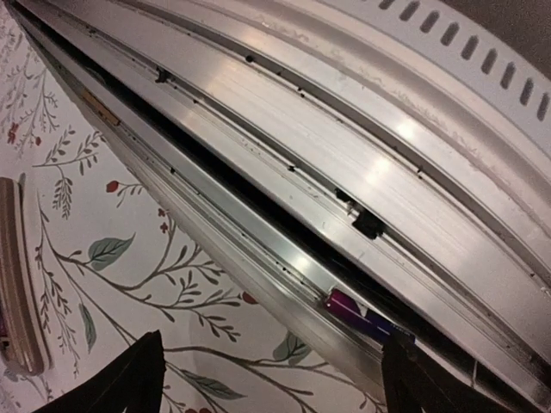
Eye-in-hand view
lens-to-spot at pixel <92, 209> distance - 132mm.
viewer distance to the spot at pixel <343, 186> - 108mm.
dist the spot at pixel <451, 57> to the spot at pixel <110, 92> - 179mm.
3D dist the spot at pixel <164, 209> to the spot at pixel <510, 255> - 148mm.
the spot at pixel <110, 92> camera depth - 146mm.
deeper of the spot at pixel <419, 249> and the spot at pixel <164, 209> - The spot at pixel <164, 209>.
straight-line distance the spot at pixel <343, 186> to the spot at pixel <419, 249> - 38mm.
